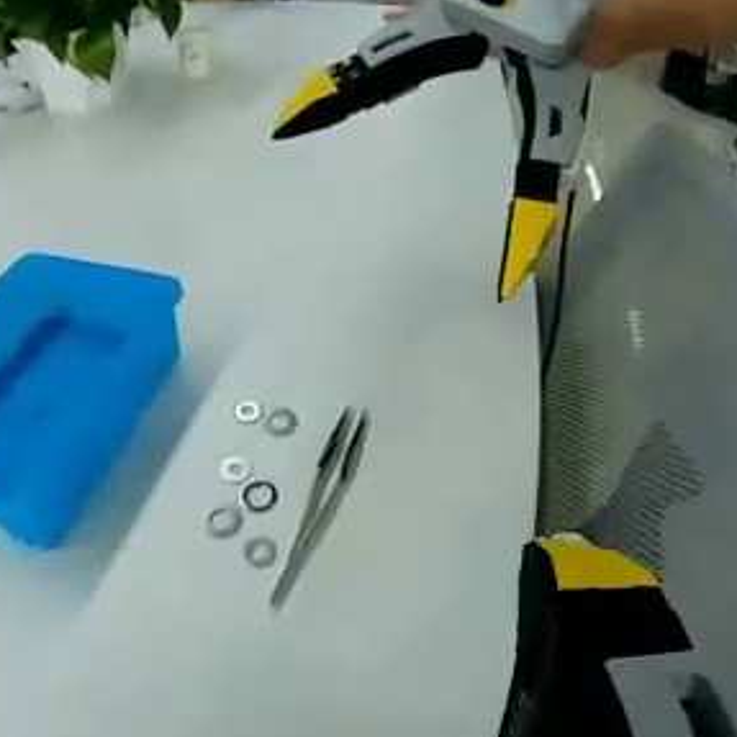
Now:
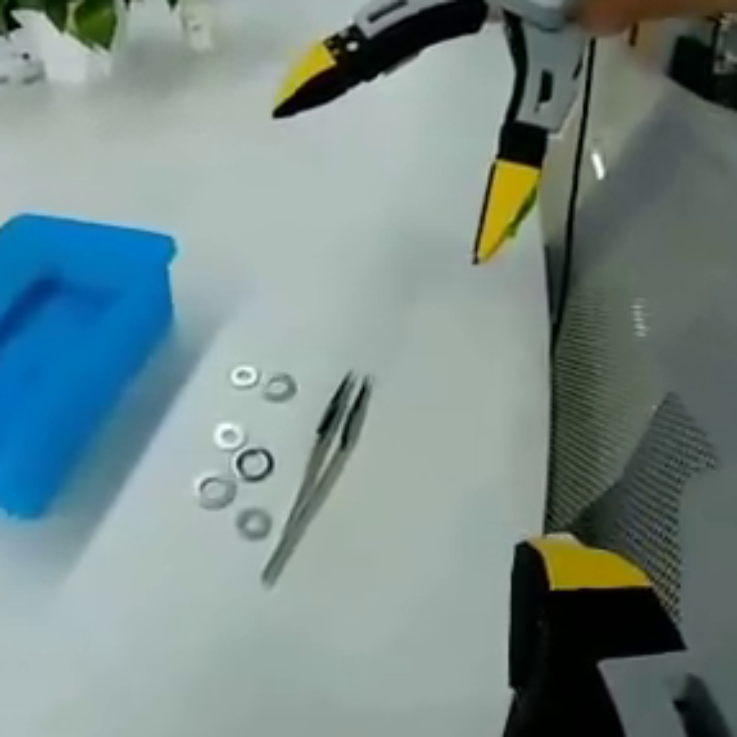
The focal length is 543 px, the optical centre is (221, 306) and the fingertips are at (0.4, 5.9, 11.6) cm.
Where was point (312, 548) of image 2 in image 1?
[316, 575]
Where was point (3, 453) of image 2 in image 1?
[20, 486]
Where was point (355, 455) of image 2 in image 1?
[354, 487]
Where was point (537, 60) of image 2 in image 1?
[545, 97]
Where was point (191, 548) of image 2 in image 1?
[201, 575]
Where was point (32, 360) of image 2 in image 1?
[44, 397]
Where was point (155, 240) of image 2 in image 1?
[162, 281]
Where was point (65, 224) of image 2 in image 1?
[74, 264]
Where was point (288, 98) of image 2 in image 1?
[285, 124]
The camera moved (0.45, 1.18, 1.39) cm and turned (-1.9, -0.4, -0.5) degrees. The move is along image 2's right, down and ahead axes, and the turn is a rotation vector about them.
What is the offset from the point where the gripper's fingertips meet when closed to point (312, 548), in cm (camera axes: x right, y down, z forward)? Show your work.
In image 1: (316, 575)
Lens distortion: too large to triangulate
Depth ≈ 21.0 cm
Right of the camera ≈ 3.8 cm
Down from the camera ≈ 10.2 cm
Offset = (right, down, depth) - fingertips = (3.8, 10.2, 21.0) - (0.4, 5.9, 11.6) = (3.4, 4.3, 9.4) cm
Between the fingers? no
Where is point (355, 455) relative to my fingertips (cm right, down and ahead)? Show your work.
In image 1: (354, 487)
Lens distortion: too large to triangulate
Depth ≈ 24.4 cm
Right of the camera ≈ 6.3 cm
Down from the camera ≈ 7.1 cm
Offset = (right, down, depth) - fingertips = (6.3, 7.1, 24.4) - (0.4, 5.9, 11.6) = (5.9, 1.2, 12.8) cm
Between the fingers? no
